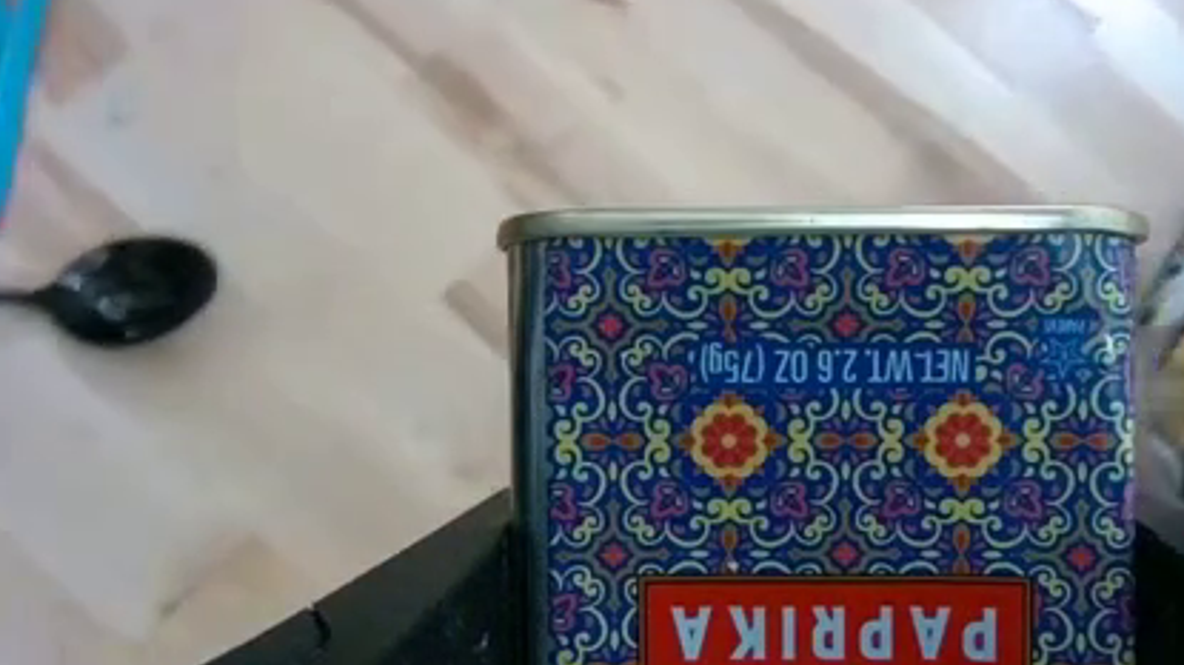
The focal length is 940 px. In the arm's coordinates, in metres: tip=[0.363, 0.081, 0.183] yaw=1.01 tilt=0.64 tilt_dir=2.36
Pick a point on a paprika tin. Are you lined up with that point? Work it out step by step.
Paprika tin: pixel (823, 555)
Spot straight below the gripper: (825, 538)
Offset right in the image ≈ -0.006 m
Offset up in the image ≈ -0.004 m
Image right, in the arm's axes = (cos(yaw), sin(yaw)) = (cos(1.01), sin(1.01)) = (0.532, 0.847)
Image up, in the arm's axes = (-sin(yaw), cos(yaw)) = (-0.847, 0.532)
Move = offset right × image right + offset up × image up = -0.006 × (0.532, 0.847) + (-0.004) × (-0.847, 0.532) = (0.000, -0.007) m
New position = tip + move = (0.363, 0.081) + (0.000, -0.007) = (0.363, 0.074) m
Distance to move = √(0.000² + (-0.007)²) = 0.007 m
Lined up (within 0.02 m)? 0.007 < 0.02, so yes
